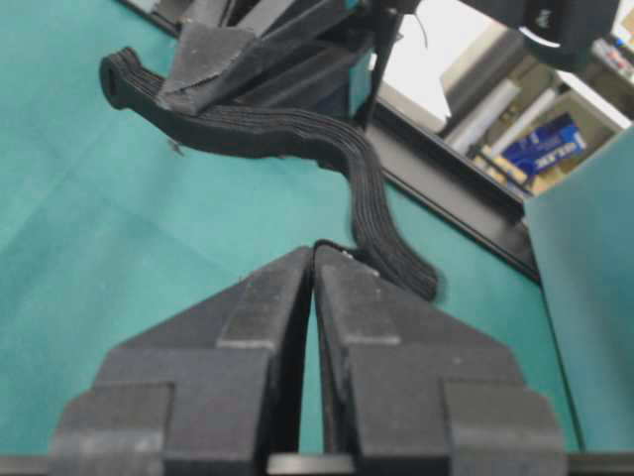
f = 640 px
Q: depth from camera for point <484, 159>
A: 282.2 centimetres, roughly.
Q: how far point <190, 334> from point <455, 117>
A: About 321.5 centimetres, straight-line.
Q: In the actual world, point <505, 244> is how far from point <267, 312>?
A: approx 70.6 centimetres
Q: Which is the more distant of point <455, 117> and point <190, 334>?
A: Point <455, 117>, it's more distant.
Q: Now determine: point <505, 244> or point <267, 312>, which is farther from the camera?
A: Point <505, 244> is farther.
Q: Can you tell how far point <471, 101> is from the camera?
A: It's 310.3 centimetres away.
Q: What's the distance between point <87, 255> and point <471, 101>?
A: Close to 296.6 centimetres.
